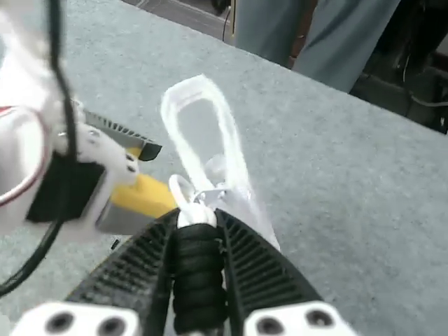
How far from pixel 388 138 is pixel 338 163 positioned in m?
0.088

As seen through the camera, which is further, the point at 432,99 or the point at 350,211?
the point at 432,99

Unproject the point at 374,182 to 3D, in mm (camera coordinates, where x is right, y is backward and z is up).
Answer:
(201, -418, -24)

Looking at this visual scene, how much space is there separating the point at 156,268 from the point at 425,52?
167.4 centimetres

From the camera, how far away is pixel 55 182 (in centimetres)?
13.0

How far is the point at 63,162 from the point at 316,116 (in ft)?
1.346

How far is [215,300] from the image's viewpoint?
107mm

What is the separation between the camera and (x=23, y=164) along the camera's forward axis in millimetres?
122

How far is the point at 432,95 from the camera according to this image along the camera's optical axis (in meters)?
1.315

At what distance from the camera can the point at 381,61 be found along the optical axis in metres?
1.417

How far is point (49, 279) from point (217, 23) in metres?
1.476

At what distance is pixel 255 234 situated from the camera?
11.4 centimetres

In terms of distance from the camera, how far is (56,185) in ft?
0.429

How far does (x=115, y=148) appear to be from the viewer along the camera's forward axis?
0.475 ft

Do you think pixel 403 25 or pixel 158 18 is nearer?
pixel 158 18

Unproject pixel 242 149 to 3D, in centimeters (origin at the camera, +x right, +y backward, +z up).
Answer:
(3.1, -44.5, 2.2)

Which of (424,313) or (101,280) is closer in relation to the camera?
(101,280)
